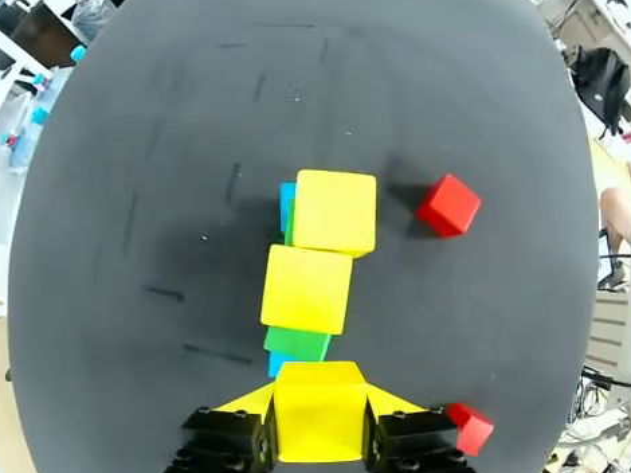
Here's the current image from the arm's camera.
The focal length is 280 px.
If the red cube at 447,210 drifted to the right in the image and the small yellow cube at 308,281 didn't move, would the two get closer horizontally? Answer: no
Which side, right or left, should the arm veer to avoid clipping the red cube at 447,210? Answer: left
